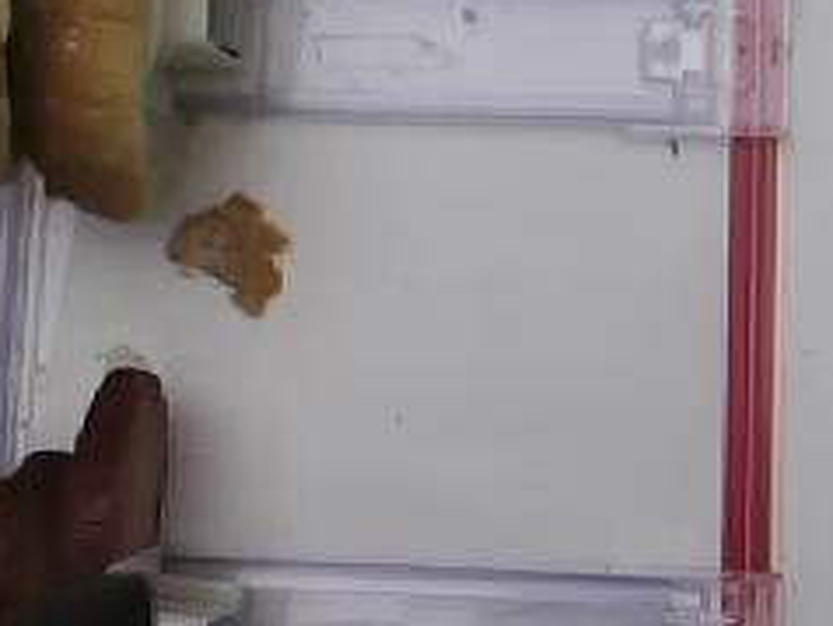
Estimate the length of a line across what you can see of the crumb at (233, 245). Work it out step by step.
Actual size ≈ 2.4 cm
Endpoints: (193, 217), (282, 278)
Size in pixels = √((282 − 193)² + (278 − 217)²) = 108 px
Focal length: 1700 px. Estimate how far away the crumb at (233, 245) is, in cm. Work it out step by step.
Distance = focal length × actual size / size in pixels = 1700 × 2.4 / 108 = 37.8 cm
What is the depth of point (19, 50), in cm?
30.7
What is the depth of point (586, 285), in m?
0.37
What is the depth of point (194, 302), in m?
0.37
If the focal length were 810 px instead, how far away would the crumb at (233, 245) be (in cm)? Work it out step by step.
Distance = focal length × actual size / size in pixels = 810 × 2.4 / 108 = 18.0 cm
